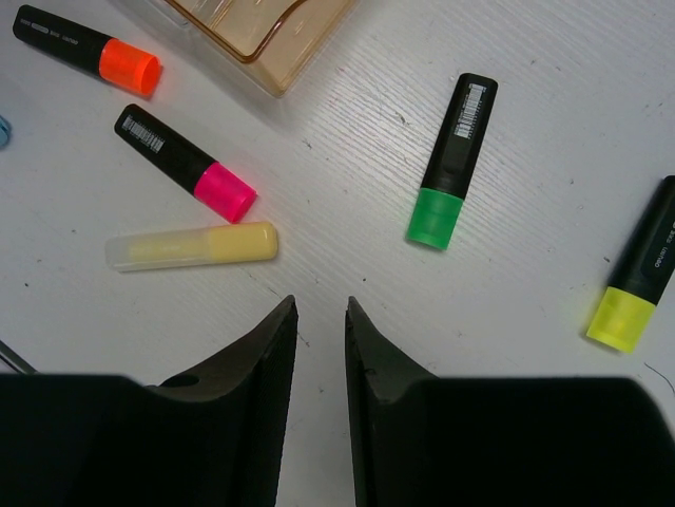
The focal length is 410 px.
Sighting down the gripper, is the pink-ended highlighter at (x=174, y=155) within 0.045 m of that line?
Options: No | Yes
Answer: No
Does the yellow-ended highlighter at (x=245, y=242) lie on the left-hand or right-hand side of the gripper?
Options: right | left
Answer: left
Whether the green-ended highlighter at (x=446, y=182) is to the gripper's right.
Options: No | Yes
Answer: Yes
